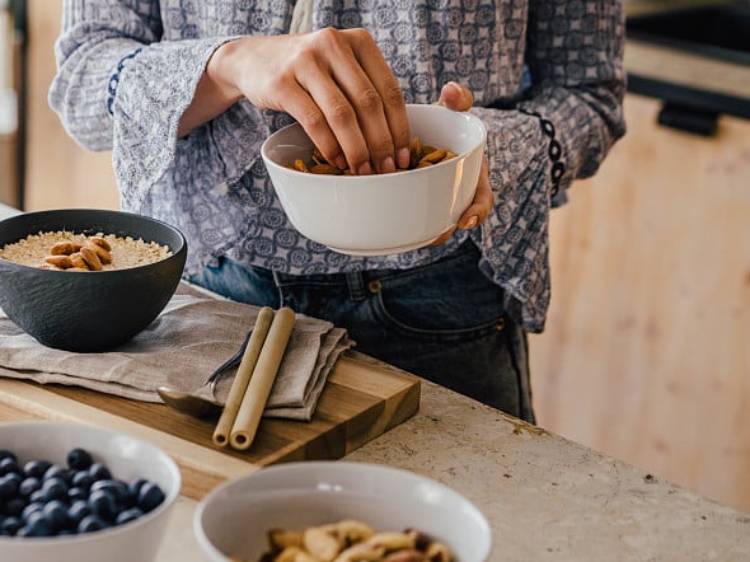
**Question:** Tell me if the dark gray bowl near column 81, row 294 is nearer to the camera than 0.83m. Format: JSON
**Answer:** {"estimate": false}

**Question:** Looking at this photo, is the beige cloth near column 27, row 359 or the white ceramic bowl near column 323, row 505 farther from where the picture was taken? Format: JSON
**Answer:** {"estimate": "beige cloth"}

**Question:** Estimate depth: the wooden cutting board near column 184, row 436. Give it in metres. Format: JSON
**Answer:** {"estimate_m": 1.16}

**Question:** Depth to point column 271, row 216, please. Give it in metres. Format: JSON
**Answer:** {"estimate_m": 1.40}

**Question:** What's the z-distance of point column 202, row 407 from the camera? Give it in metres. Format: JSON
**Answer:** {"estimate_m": 1.17}

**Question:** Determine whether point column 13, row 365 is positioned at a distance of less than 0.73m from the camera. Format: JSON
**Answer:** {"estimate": false}

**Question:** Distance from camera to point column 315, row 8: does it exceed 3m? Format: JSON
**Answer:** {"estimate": false}

